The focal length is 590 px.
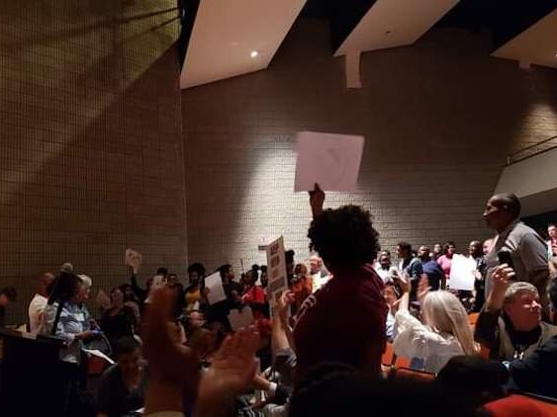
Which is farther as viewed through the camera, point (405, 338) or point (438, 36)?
point (438, 36)

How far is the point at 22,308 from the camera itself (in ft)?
26.3

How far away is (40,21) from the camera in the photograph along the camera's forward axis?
8.81 m

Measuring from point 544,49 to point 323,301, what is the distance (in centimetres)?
1458

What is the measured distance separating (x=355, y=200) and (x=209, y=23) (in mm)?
5213

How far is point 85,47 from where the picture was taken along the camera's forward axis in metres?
9.44

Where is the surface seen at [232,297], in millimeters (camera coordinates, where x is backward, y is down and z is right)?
(-8293, 1253, -649)

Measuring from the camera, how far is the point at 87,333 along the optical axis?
5.67 meters

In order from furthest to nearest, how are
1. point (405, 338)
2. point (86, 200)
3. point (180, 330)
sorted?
point (86, 200)
point (180, 330)
point (405, 338)

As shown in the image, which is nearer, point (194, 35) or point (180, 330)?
point (180, 330)

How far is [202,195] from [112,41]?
3.70m

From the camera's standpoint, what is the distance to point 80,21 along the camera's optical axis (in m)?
9.45

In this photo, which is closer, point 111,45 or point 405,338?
point 405,338

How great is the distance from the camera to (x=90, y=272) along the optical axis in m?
9.01

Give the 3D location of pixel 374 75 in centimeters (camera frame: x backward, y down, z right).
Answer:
(-1409, -319, 230)

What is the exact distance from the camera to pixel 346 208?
85.4 inches

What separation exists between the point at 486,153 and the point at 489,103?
1333mm

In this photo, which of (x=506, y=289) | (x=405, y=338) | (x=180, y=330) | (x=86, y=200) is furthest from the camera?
(x=86, y=200)

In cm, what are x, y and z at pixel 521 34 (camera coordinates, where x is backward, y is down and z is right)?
(-1362, -408, 569)

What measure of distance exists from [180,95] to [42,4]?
3.25m

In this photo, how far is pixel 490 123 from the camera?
1452cm

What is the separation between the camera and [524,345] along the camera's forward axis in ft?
9.04

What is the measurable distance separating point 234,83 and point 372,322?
11637mm
